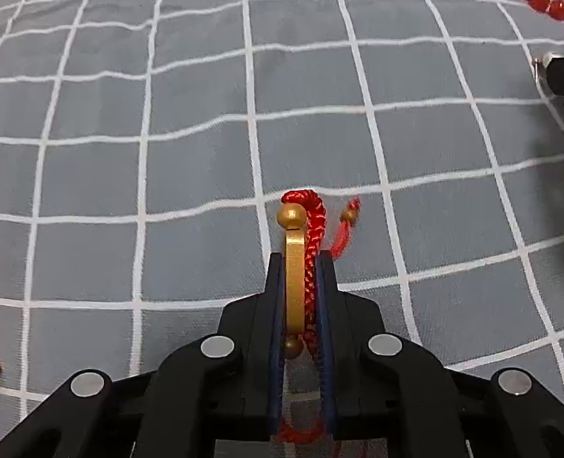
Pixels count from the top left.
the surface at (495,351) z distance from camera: 128 millimeters
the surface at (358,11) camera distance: 188 millimeters
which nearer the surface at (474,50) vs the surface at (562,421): the surface at (562,421)
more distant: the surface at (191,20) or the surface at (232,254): the surface at (191,20)
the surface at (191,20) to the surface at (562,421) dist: 217 millimeters
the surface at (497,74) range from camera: 175 millimeters
